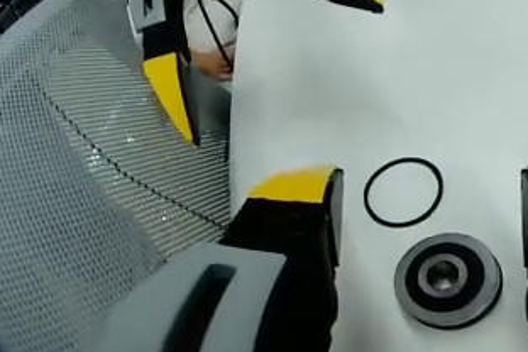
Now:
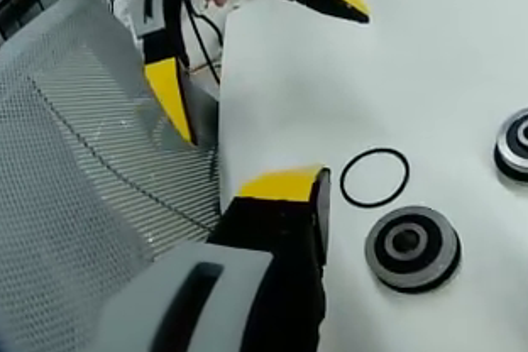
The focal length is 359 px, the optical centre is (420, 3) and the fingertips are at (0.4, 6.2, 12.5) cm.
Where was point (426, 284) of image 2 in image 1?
[463, 323]
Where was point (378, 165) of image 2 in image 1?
[407, 177]
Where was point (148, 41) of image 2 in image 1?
[147, 35]
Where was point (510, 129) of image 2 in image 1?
out of view
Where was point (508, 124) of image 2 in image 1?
out of view
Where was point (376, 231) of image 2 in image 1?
[408, 260]
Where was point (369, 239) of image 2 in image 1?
[400, 269]
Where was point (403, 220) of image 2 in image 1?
[439, 250]
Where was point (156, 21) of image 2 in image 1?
[156, 13]
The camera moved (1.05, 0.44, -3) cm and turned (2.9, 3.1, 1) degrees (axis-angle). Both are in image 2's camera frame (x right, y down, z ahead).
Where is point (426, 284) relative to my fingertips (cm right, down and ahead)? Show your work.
Match in image 1: (463, 323)
Lens distortion: too large to triangulate
Depth by eye ≈ 12.0 cm
Right of the camera ≈ 0.3 cm
Down from the camera ≈ 12.1 cm
From the fingertips = (right, down, depth) - fingertips = (0.3, 12.1, 12.0) - (0.4, 6.2, 12.5) = (-0.1, 5.9, -0.5) cm
If I closed now, would that point be between the fingertips? no
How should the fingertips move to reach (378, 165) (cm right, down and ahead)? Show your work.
Match in image 1: (407, 177)
Lens distortion: large, but it mostly cancels out here
Corrected for the turn = (407, 177) rotated by (-2.9, -3.1, -1) degrees = (390, 201)
Disparity in y = 201 - 165 = 36 px
Pixels from centre = 201 - 3 = 198 px
Depth = (focal length * move down - pixels from centre * move ahead) / disparity = (359 * 0.44 - 198 * (-3)) / 36 = (157.96 - (-594)) / 36 = 751.96 / 36 = 20.9 cm
Right of the camera ≈ -2.7 cm
Down from the camera ≈ 10.2 cm
From the fingertips = (right, down, depth) - fingertips = (-2.7, 10.2, 20.9) - (0.4, 6.2, 12.5) = (-3.1, 4.0, 8.4) cm
If I closed now, would that point be between the fingertips? no
